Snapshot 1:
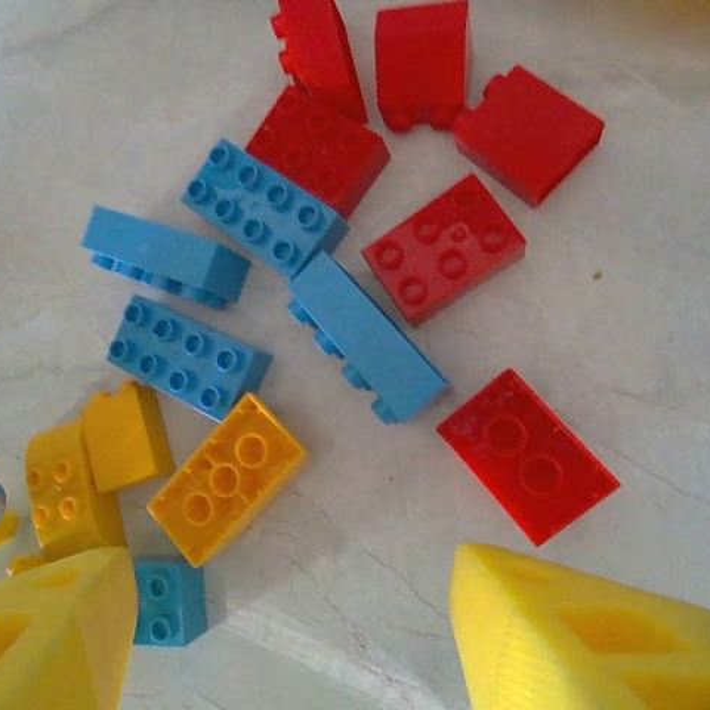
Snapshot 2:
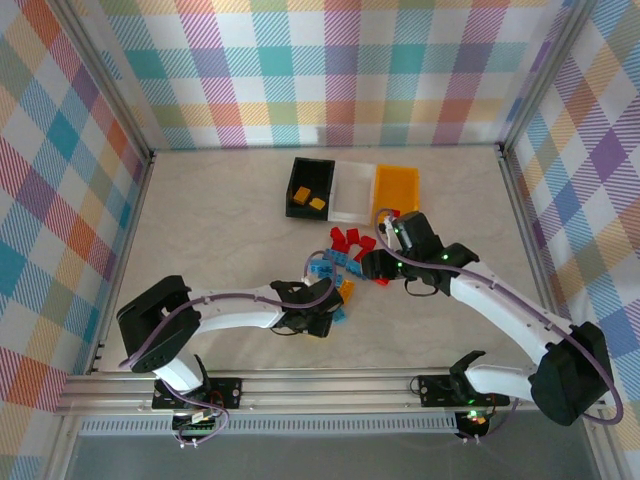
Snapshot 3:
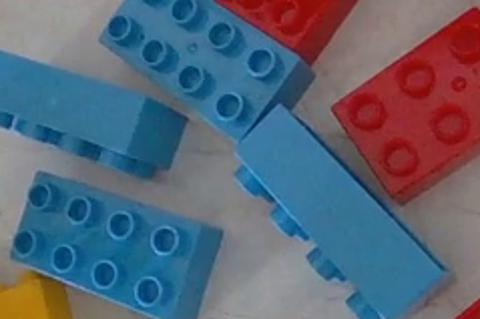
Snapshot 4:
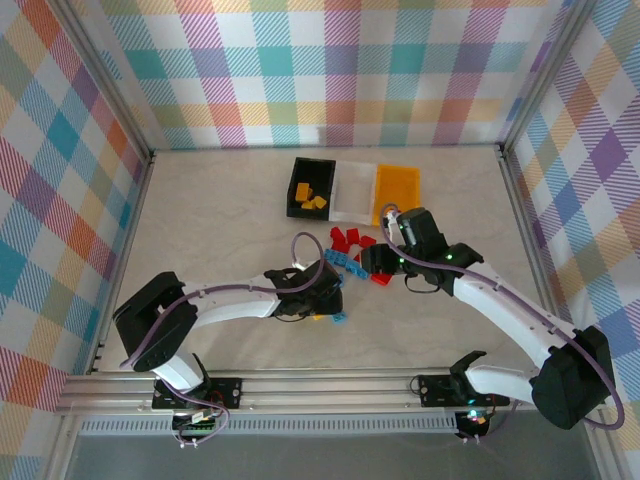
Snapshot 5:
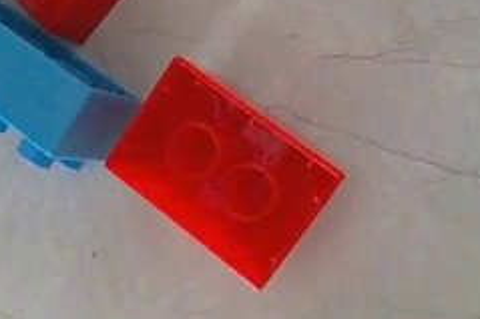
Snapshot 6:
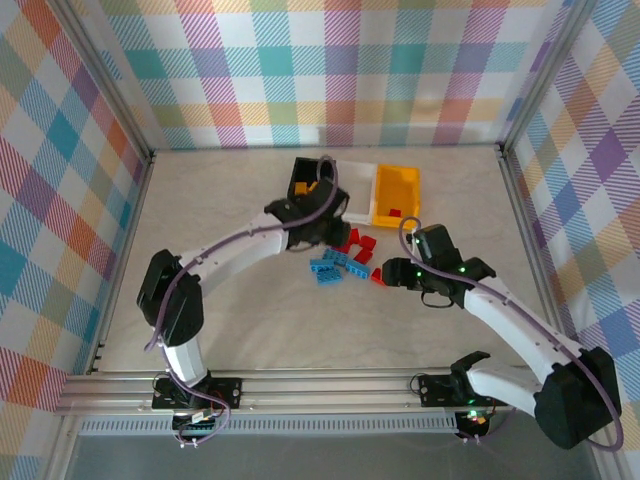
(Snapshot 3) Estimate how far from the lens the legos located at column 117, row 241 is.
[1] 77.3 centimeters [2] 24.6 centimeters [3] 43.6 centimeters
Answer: 2
